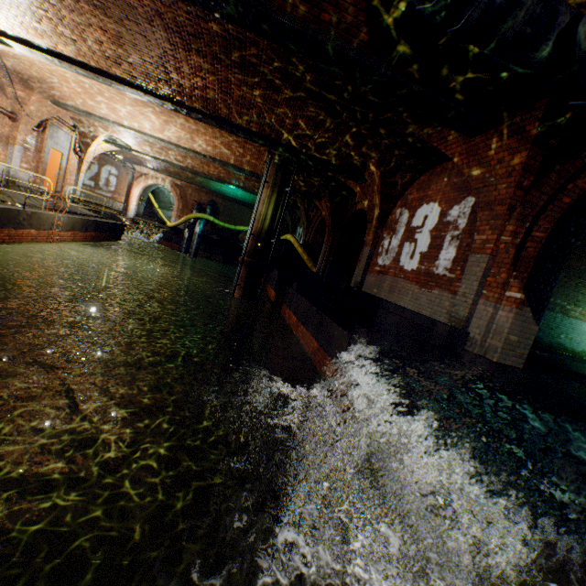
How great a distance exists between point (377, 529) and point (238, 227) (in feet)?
80.9

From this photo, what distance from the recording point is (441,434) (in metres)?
3.65

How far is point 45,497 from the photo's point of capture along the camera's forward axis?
20.8ft

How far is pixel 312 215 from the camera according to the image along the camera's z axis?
19.2 metres

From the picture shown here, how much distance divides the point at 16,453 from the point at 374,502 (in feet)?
27.9

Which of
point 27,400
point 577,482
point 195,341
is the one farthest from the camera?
point 195,341

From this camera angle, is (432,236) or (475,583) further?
(432,236)

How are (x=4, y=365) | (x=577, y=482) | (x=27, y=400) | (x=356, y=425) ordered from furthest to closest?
1. (x=4, y=365)
2. (x=27, y=400)
3. (x=356, y=425)
4. (x=577, y=482)

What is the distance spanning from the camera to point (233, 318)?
40.9ft

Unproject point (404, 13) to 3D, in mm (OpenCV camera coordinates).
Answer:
(1461, -3673, 3848)

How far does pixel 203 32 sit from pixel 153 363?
1231cm

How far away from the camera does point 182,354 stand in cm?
1489

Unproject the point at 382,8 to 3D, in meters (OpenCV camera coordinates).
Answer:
(1.18, -3.74, 3.86)

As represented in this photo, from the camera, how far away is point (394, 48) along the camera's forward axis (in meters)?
4.34

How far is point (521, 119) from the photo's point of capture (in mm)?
4699

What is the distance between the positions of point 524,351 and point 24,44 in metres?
13.5

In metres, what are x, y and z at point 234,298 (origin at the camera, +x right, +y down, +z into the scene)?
(-2.45, 0.21, 12.33)

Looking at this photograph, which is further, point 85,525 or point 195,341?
point 195,341

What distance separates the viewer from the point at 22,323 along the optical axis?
11609 millimetres

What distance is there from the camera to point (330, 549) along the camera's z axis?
4.61 metres

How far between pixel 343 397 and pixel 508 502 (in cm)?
319

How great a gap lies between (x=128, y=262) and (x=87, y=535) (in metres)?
23.1

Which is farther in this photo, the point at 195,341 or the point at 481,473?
the point at 195,341
